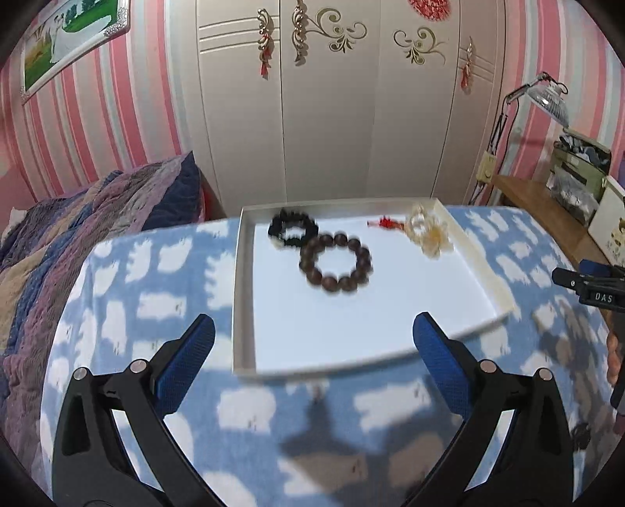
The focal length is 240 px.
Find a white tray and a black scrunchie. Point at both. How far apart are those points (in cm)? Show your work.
White tray: at (289, 328), depth ~ 24.5 cm
Black scrunchie: at (287, 218), depth ~ 34.4 cm
Offset across the image ~ 12.8 cm
Depth offset = 34.4 - 24.5 = 9.9 cm
Distance = sqrt(offset across the image**2 + depth offset**2) = sqrt(12.8**2 + 9.9**2) = 16.2 cm
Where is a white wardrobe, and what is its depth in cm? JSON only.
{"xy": [372, 113], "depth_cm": 90.0}
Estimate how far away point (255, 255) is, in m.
0.32
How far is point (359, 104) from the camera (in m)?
0.87
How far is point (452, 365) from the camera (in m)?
0.07
